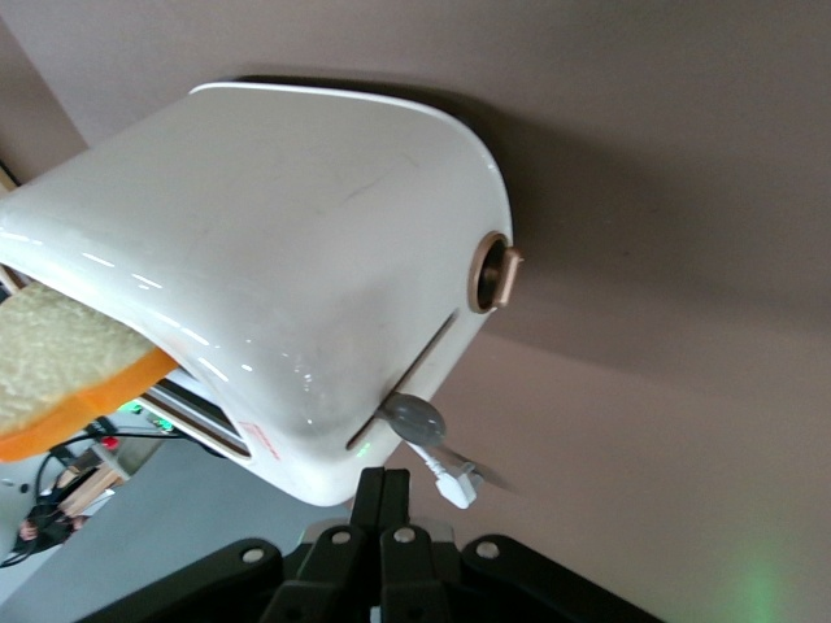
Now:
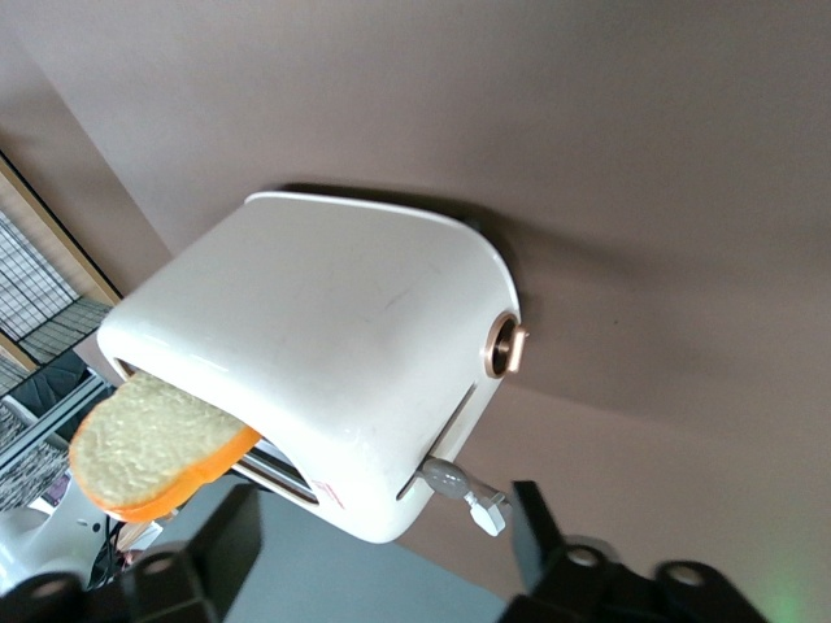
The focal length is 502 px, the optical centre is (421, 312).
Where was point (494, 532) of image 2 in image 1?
[463, 504]
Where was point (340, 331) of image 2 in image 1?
[283, 225]
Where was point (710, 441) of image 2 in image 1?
[722, 404]
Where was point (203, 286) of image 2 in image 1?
[117, 173]
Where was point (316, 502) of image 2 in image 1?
[248, 454]
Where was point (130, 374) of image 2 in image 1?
[20, 284]
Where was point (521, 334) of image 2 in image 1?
[514, 258]
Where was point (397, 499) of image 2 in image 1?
[348, 447]
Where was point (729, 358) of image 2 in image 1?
[763, 299]
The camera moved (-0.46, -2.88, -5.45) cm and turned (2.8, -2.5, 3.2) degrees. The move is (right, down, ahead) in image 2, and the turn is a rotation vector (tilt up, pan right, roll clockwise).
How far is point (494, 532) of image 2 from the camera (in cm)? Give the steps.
Match in image 1: (463, 504)
Lens distortion: small
Without the rotation = (463, 504) rotated by (-2.8, 2.5, -3.2) degrees = (498, 530)
Parallax in x = 498 - 494 = 4 px, too small to triangulate
Depth ≈ 51.0 cm
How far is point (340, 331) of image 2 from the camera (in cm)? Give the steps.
Match in image 1: (283, 225)
Lens distortion: small
Without the rotation = (283, 225) rotated by (-2.8, 2.5, -3.2) degrees = (303, 258)
Parallax in y = 258 - 331 = -73 px
Pixels from centre = 258 - 312 = -54 px
Depth = (focal length · move down - pixels from centre · move ahead) / parallax = (502 · (-2.88) - (-54) · (-5.45)) / (-73) = (-1445.76 - 294.3) / (-73) = -1740.06 / (-73) = 23.8 cm
